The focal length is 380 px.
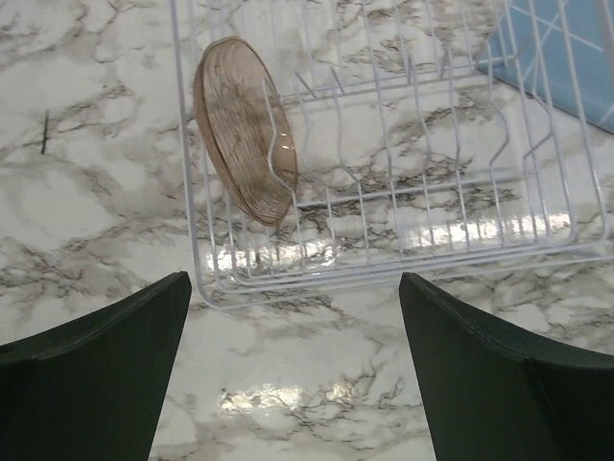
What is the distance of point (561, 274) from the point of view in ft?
1.148

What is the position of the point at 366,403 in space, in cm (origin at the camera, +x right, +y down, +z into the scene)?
(5.4, 15.9, 35.3)

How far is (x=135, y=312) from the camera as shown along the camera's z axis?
104 millimetres

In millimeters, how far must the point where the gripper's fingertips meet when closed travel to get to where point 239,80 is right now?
228

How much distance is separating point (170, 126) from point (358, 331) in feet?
0.928

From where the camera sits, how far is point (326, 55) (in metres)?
0.385

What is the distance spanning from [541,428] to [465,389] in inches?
1.06

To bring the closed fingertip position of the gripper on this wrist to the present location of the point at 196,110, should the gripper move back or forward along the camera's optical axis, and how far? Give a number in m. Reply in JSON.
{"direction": "forward", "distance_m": 0.092}

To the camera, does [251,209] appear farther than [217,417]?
No

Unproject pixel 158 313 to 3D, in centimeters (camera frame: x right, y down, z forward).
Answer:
(-4.8, 2.5, 12.0)

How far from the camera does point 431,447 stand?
34.6 centimetres

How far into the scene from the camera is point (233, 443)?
14.11 inches

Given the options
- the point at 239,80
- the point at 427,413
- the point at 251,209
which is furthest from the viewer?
the point at 239,80

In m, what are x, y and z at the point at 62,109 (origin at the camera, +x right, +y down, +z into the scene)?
(-0.266, -0.135, 0.401)

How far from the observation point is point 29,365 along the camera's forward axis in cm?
6.5

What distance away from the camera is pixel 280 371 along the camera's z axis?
0.361m

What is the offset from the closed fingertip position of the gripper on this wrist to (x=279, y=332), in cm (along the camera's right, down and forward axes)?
(-2.3, 7.6, 21.5)

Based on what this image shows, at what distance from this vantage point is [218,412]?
0.362 meters

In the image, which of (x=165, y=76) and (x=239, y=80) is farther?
(x=165, y=76)

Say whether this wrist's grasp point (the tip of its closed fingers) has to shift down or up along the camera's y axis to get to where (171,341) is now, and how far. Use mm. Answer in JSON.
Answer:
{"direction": "down", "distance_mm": 18}

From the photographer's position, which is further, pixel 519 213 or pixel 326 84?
pixel 326 84

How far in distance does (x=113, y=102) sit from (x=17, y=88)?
11.2 centimetres

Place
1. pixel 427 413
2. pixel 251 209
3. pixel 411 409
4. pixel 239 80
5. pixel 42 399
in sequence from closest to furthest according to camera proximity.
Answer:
pixel 42 399 < pixel 427 413 < pixel 251 209 < pixel 239 80 < pixel 411 409

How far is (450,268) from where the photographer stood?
0.358m

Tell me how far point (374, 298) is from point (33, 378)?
1.039ft

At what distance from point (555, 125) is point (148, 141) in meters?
0.410

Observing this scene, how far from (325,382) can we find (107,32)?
434mm
